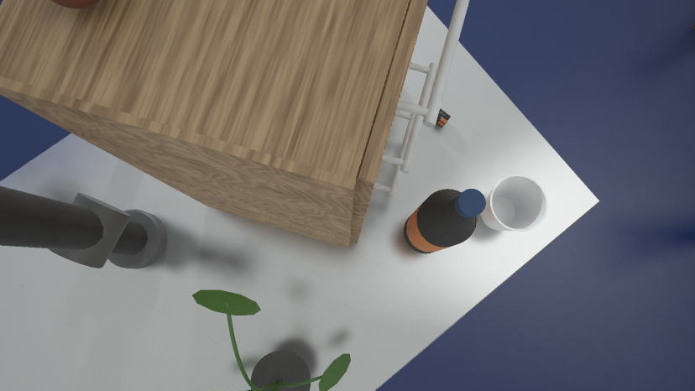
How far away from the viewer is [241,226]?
794 millimetres

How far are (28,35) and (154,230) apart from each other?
49.2 centimetres

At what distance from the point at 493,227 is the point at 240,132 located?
0.58m

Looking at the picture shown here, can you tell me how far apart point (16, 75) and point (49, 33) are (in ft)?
0.11

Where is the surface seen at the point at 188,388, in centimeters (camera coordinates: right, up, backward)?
(-25.7, -31.2, -74.5)

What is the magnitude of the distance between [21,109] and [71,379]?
150.5 centimetres

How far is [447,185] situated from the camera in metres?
0.81

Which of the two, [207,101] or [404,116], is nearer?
[207,101]

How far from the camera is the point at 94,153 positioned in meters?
0.82

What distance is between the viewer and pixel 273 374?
67.4cm

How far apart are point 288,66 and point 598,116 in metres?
1.86

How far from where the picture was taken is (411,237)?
71.8cm

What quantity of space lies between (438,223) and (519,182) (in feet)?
0.76

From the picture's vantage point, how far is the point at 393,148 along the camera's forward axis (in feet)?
2.69

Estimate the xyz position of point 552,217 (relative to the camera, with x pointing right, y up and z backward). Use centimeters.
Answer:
(36.0, -3.9, -79.7)

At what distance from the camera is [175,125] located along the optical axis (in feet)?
0.96

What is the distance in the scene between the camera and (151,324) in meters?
0.76

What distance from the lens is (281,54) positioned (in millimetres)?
303

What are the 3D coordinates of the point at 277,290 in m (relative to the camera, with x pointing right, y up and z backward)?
(-0.117, -0.160, -0.774)
